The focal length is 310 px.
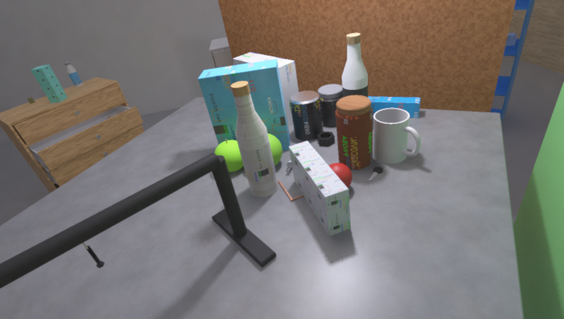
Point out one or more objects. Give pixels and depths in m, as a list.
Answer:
- mug [393,135]: 0.627 m
- jar [354,131]: 0.609 m
- box [260,93]: 0.692 m

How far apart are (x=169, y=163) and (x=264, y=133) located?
1.176ft

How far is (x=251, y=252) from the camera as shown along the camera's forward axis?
50.9 centimetres

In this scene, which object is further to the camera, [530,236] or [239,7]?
[239,7]

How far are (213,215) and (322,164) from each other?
0.24 m

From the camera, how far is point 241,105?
543 millimetres

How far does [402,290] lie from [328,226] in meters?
0.14

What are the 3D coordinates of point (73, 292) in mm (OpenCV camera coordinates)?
(-342, 219, 514)

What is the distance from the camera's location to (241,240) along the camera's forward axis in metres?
0.53

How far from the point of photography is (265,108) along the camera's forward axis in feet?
2.34

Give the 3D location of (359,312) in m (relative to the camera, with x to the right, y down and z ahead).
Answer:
(0.102, 0.201, 0.413)

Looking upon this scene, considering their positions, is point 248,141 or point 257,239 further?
point 248,141

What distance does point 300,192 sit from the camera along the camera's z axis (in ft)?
2.08

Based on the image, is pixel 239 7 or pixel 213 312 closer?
pixel 213 312

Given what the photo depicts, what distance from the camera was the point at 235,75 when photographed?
0.67 meters

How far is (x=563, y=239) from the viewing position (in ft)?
1.87

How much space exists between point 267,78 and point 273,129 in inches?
4.86

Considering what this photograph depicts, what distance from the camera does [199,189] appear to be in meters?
0.70
